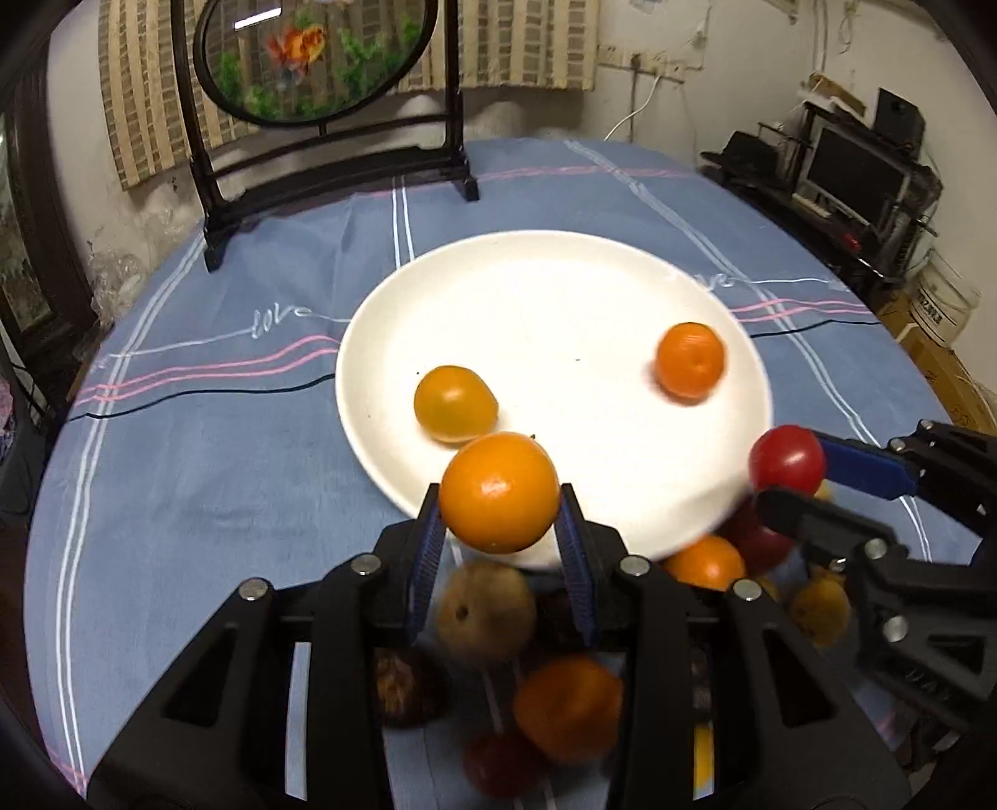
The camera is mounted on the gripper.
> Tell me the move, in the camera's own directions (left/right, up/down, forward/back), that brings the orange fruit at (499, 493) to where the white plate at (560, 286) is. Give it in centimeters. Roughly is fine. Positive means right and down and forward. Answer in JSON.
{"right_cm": 5, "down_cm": -11, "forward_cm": 19}
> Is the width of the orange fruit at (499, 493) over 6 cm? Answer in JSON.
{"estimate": false}
